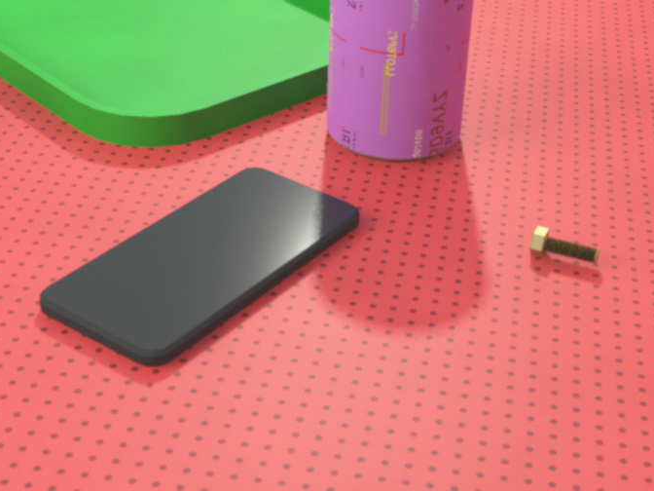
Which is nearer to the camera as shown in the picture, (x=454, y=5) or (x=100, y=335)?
(x=100, y=335)

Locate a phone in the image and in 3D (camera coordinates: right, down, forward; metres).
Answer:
(198, 265), at (-0.058, 0.009, 0.566)

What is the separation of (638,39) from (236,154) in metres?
0.302

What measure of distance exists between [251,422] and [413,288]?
11.5 cm

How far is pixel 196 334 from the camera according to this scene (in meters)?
0.527

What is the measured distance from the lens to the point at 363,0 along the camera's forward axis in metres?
0.620

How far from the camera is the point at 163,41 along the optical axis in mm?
779

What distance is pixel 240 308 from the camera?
1.799 feet

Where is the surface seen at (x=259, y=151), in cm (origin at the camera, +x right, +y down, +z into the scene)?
(-3.6, -5.0, 67.2)

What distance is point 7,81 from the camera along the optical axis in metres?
0.731

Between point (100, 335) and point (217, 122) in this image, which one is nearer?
point (100, 335)

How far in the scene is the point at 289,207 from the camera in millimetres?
610

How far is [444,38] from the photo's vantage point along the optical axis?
63.0cm

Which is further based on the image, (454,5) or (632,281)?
(454,5)

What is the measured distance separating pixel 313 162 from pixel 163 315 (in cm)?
16.2

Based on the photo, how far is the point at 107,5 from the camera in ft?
2.702

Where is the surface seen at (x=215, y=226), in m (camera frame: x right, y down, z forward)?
(-0.052, -0.009, 0.594)

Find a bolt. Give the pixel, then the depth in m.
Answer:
[560,246], 0.587 m

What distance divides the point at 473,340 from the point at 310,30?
32.4cm
